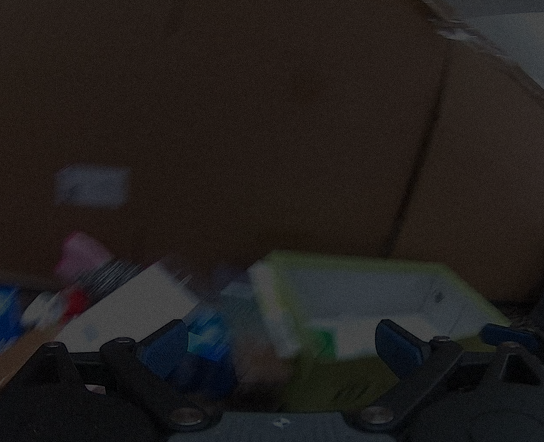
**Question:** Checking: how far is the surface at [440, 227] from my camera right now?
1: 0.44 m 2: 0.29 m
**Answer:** 1

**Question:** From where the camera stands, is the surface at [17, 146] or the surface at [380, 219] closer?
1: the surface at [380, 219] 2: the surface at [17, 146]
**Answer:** 2

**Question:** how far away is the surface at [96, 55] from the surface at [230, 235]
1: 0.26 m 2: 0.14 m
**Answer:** 1

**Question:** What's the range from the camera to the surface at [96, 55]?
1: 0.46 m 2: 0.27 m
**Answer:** 2

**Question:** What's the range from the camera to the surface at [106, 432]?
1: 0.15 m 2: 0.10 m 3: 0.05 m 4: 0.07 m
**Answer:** 3

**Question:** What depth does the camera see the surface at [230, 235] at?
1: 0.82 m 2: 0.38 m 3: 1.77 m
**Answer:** 2

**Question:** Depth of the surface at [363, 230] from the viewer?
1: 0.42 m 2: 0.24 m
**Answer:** 1

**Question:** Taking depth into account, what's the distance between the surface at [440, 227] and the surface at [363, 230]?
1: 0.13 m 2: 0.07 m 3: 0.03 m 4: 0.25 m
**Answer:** 1

